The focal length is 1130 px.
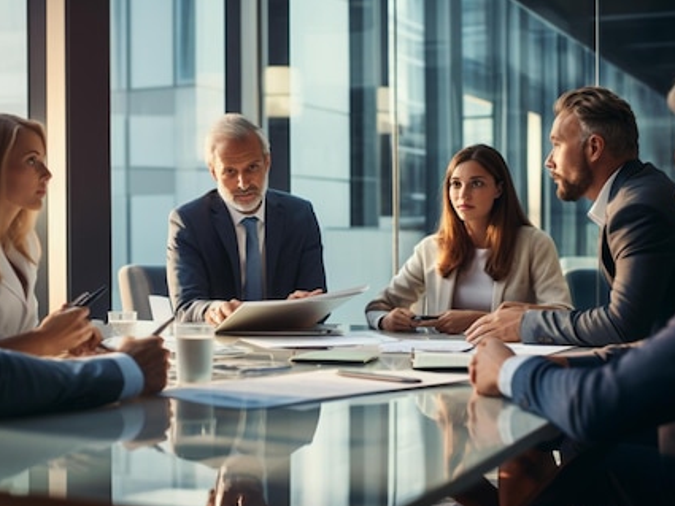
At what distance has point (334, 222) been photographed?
6229 millimetres

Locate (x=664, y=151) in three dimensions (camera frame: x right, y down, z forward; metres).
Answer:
(1.57, -0.49, 5.44)

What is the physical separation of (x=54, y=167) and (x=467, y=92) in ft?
7.54

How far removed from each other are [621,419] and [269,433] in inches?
19.3

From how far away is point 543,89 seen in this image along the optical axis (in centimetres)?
575

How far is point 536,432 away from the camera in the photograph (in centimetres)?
164

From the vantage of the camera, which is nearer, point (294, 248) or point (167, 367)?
point (167, 367)

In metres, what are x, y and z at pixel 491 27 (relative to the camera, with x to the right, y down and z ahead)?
(0.81, -1.18, 5.90)

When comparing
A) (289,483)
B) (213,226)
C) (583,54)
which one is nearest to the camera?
(289,483)

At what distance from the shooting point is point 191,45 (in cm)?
603

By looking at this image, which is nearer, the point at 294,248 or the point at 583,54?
the point at 294,248

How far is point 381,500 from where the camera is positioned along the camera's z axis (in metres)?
1.24

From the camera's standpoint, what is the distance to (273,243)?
393 cm

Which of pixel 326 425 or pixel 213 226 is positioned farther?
pixel 213 226

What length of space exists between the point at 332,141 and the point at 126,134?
1186 millimetres

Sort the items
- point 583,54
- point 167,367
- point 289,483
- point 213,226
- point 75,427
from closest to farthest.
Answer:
point 289,483 < point 75,427 < point 167,367 < point 213,226 < point 583,54

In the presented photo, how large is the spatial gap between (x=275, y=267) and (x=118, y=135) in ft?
6.31

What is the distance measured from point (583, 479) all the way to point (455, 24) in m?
4.15

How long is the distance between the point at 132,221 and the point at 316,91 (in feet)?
4.29

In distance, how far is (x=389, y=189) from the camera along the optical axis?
6.08m

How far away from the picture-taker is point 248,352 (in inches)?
105

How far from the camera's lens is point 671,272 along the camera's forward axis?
265 cm

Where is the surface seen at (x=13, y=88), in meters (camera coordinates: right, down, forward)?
(-1.39, -0.71, 4.81)
